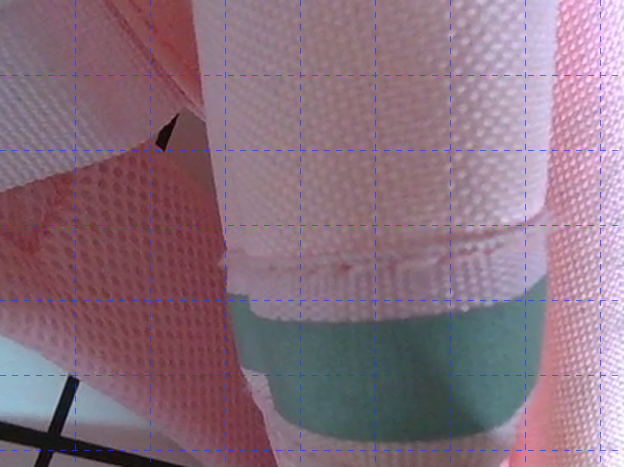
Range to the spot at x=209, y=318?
172 millimeters

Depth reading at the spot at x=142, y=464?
181 millimeters

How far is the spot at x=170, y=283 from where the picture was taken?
165 millimeters

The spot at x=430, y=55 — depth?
48 millimeters

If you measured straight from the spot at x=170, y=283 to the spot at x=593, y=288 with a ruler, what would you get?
113 millimeters

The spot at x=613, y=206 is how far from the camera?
74 millimeters

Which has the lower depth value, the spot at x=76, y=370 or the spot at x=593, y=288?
the spot at x=593, y=288

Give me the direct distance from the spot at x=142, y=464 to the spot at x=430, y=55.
164 millimeters

